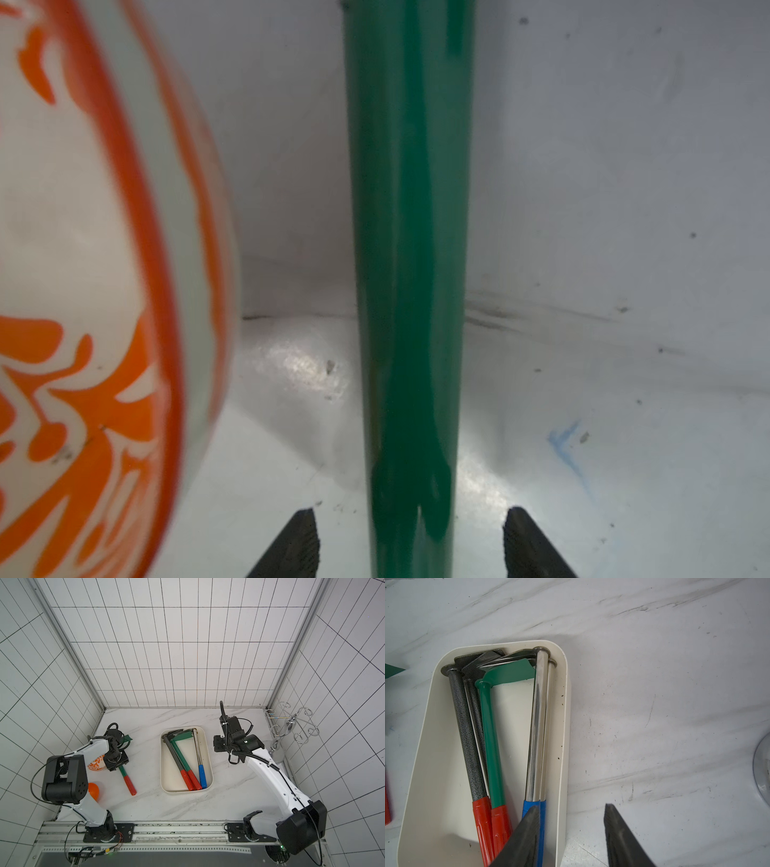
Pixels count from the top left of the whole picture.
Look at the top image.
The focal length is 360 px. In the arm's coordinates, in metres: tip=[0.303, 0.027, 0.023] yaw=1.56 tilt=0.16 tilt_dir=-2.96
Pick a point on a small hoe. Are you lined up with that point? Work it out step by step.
Small hoe: at (407, 277)
Where the gripper would land: (396, 507)
Gap right in the image ≈ 0.002 m
Gap up in the image ≈ 0.061 m
Image right, in the arm's axes = (cos(yaw), sin(yaw)) = (cos(1.56), sin(1.56)) = (0.011, 1.000)
Image up, in the arm's axes = (-sin(yaw), cos(yaw)) = (-1.000, 0.011)
Move = gap right * image right + gap up * image up = 0.002 * (0.011, 1.000) + 0.061 * (-1.000, 0.011) = (-0.061, 0.003) m
Target = tip + move = (0.303, 0.027) + (-0.061, 0.003) = (0.242, 0.030) m
Distance to move = sqrt((-0.061)^2 + 0.003^2) = 0.061 m
Lined up (within 0.02 m)? 0.061 >= 0.02, so no
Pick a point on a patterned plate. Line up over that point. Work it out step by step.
Patterned plate: at (34, 288)
Where the gripper would land: (396, 507)
Gap right in the image ≈ -0.091 m
Gap up in the image ≈ 0.058 m
Image right, in the arm's axes = (cos(yaw), sin(yaw)) = (cos(1.56), sin(1.56)) = (0.011, 1.000)
Image up, in the arm's axes = (-sin(yaw), cos(yaw)) = (-1.000, 0.011)
Move = gap right * image right + gap up * image up = -0.091 * (0.011, 1.000) + 0.058 * (-1.000, 0.011) = (-0.059, -0.090) m
Target = tip + move = (0.303, 0.027) + (-0.059, -0.090) = (0.244, -0.063) m
Distance to move = sqrt((-0.059)^2 + (-0.090)^2) = 0.108 m
Lined up to begin with (within 0.02 m)? 0.108 >= 0.02, so no
